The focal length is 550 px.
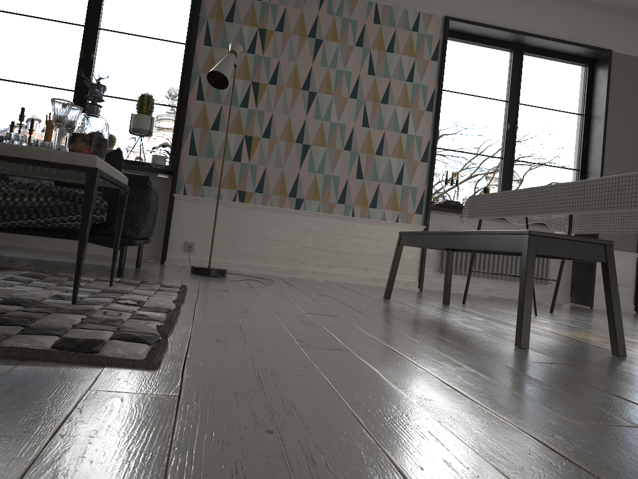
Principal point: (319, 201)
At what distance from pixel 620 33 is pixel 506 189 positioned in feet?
6.65

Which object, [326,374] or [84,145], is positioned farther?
[84,145]

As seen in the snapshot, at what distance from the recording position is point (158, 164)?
4.67 meters

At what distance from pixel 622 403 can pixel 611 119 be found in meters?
4.98

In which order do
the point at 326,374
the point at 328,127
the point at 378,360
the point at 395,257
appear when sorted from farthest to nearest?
the point at 328,127
the point at 395,257
the point at 378,360
the point at 326,374

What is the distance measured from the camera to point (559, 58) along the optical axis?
226 inches

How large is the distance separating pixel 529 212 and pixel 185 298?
6.61ft

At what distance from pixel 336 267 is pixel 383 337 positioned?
2.97 m

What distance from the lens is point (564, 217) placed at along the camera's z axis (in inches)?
164

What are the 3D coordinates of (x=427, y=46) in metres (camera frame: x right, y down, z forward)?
(1.03, -1.48, 5.26)

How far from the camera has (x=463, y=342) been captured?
207 cm

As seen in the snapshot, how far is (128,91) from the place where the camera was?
3457cm

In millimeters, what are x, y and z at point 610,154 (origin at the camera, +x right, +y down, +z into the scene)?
(2958, -480, 5587)

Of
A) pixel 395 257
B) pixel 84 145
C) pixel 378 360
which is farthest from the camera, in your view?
pixel 395 257

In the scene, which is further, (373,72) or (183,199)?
(373,72)

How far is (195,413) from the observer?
90cm

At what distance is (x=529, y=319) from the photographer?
2.12 m

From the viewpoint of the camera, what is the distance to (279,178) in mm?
4905

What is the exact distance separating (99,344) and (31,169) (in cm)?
114

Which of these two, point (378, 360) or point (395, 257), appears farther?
point (395, 257)

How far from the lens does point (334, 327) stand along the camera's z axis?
2.09 m

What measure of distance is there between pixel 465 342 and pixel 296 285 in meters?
1.98

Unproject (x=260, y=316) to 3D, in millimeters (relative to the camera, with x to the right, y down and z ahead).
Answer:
(-227, 446, 2145)
